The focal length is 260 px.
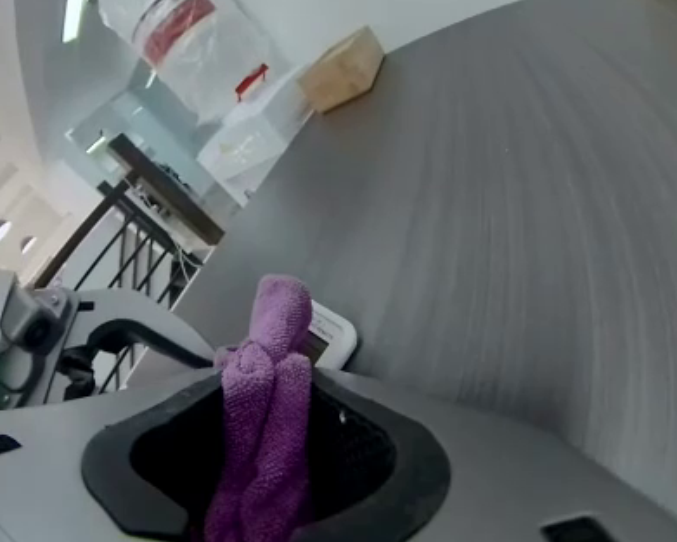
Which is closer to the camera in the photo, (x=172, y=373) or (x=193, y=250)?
(x=172, y=373)

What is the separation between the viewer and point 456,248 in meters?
0.156

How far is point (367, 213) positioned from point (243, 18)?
58.7 cm

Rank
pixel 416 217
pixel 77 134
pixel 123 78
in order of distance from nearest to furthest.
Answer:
pixel 416 217, pixel 77 134, pixel 123 78

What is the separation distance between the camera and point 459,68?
28.2 cm

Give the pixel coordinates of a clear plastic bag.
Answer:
[206, 42]

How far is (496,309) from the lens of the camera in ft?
0.411

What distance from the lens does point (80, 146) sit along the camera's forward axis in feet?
7.110

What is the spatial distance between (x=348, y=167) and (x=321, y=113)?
0.257 metres

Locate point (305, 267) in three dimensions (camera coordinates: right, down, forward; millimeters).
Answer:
(-27, -3, 215)

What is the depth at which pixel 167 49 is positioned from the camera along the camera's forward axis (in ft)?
1.113

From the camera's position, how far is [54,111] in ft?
5.412

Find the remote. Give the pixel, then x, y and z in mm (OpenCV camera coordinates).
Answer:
[331, 335], at (-3, 38, 155)

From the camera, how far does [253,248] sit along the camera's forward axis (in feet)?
0.911

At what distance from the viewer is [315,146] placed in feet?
1.199

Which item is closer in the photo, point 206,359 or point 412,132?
point 206,359

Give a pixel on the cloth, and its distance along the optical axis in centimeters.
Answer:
(265,468), 8.1 centimeters

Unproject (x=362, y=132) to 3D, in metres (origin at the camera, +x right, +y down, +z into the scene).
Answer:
(0.037, -0.175, 0.312)

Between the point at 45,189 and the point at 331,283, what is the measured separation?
4.623m

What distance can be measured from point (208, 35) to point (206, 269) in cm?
48.3
